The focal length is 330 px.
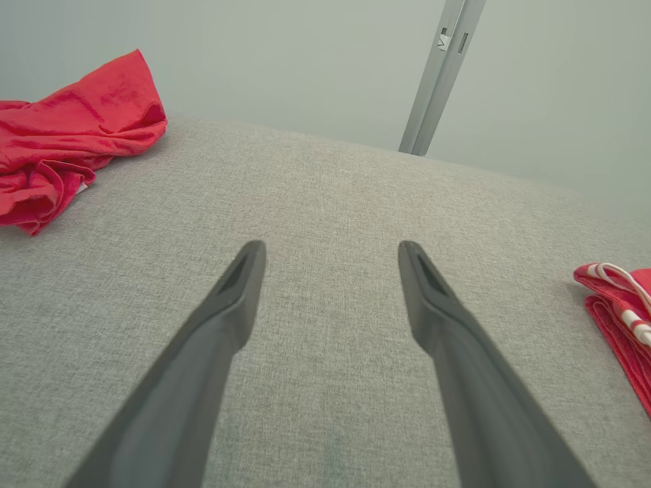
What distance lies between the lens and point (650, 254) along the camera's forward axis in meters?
0.333

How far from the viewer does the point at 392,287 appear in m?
0.231

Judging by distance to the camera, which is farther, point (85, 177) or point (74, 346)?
point (85, 177)

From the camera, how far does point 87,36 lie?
0.630m

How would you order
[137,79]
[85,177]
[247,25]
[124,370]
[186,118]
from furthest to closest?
[247,25], [186,118], [137,79], [85,177], [124,370]

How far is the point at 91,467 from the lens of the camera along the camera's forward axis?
5.0 cm

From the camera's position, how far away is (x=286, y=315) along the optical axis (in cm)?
19.9

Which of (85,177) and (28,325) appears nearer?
(28,325)

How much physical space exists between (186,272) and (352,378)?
121mm

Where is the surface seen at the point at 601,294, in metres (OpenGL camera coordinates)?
(0.197, -0.036, -0.233)

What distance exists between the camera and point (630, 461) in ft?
0.565

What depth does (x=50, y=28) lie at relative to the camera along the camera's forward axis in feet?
2.032

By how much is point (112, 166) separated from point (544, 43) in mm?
771

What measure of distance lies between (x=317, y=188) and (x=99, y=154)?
0.188 meters

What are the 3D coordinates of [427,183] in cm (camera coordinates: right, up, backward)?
(11.3, 6.8, -36.5)

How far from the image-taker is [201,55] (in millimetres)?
650

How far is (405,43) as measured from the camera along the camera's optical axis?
0.623m

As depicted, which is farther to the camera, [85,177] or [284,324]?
[85,177]

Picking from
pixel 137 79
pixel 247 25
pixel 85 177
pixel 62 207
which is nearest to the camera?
pixel 62 207

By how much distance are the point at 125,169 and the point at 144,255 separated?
118mm

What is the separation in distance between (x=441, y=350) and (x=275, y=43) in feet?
2.330

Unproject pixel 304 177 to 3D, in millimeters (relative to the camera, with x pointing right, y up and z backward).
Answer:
(-20, 66, -323)

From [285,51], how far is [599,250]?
2.018 feet
